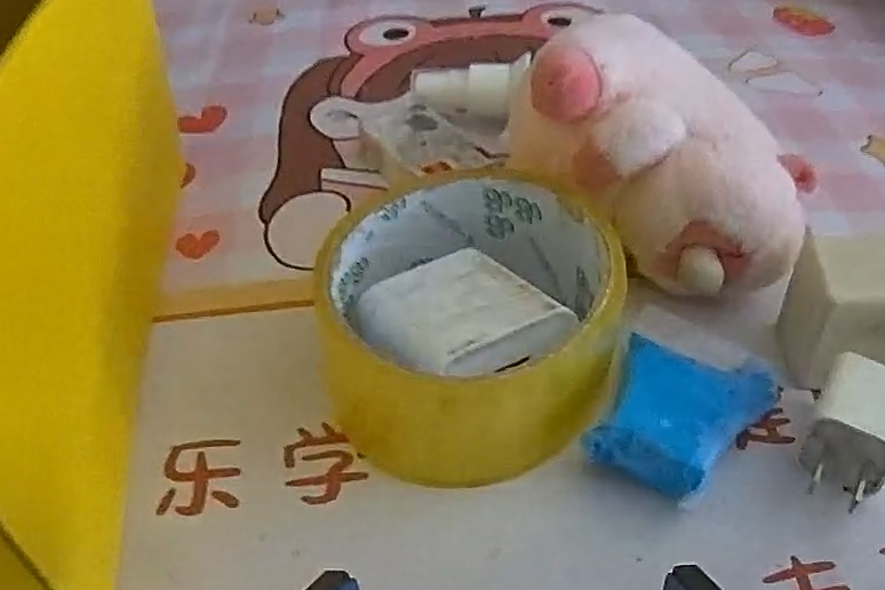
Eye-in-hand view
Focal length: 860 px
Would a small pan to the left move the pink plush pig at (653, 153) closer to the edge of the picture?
Yes
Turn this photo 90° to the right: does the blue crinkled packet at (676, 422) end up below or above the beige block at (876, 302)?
Above
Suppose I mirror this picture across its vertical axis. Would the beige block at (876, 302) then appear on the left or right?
Left
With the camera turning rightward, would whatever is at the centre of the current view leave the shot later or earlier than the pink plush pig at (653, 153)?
Earlier
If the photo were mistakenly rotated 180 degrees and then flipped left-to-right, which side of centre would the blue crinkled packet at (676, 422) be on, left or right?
Right
